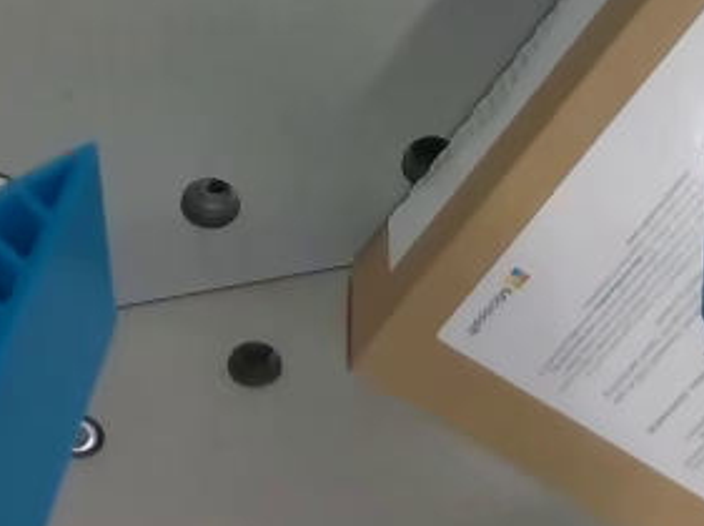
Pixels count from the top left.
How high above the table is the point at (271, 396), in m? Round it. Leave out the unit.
0.00
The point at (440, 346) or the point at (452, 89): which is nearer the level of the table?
point at (452, 89)
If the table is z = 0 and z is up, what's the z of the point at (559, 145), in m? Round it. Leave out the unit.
0.06
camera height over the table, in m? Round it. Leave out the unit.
0.43
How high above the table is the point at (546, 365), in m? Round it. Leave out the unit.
0.06
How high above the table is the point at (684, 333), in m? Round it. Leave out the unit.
0.06
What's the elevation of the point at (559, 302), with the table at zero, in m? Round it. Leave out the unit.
0.06
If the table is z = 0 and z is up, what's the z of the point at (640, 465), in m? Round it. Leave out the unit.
0.06
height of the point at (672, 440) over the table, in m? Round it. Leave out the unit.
0.06
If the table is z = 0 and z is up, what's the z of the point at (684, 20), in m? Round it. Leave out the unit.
0.06
